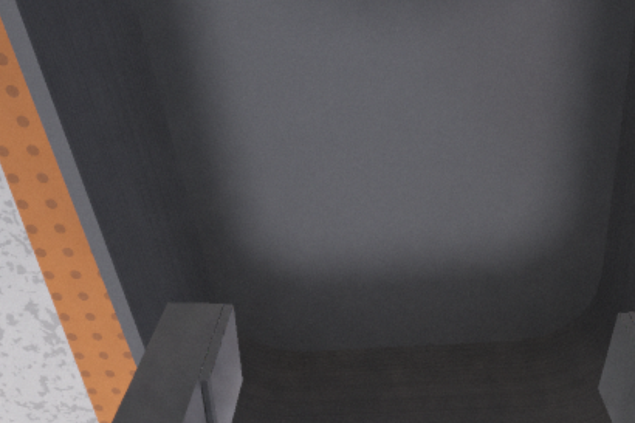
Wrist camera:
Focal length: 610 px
Is pixel 370,99 left or right of the gripper, and by how much? Measure in m. A rough figure will do. Count right as positive. -0.01
Along the direction of approach, how far does the bin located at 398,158 lie ahead of the tips? Measure in m. A rough figure will do. 0.16
Determine the left-right offset of pixel 559,372 from the fingertips. Measure in m. A rough figure will do. Use signs: + is right. 0.09
Q: how far are the fingertips from pixel 398,135? Measure in m. A rough figure will do. 0.17
Going 0.19 meters along the direction the fingers point: short of pixel 559,372 still? Answer yes or no. no
